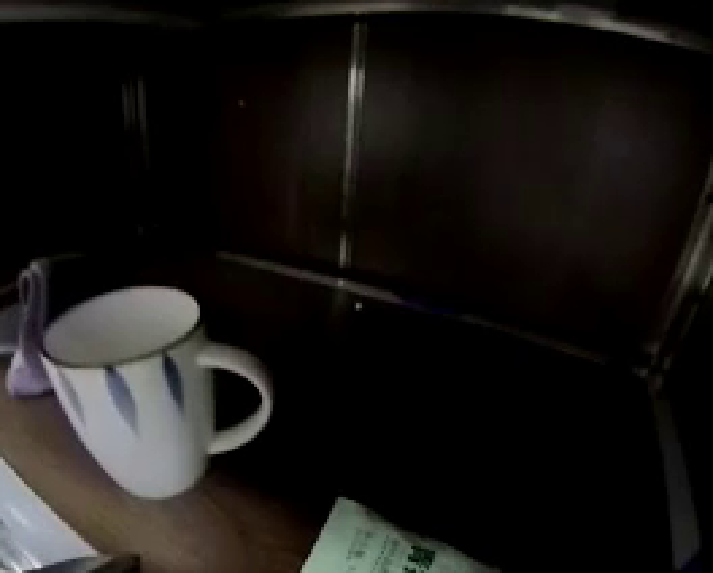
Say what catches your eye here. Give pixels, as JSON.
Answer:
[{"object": "shelf", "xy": [203, 539]}]

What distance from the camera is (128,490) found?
211mm

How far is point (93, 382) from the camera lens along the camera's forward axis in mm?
171

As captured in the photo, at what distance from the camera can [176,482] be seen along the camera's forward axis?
216 millimetres

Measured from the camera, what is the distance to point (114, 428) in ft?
0.602
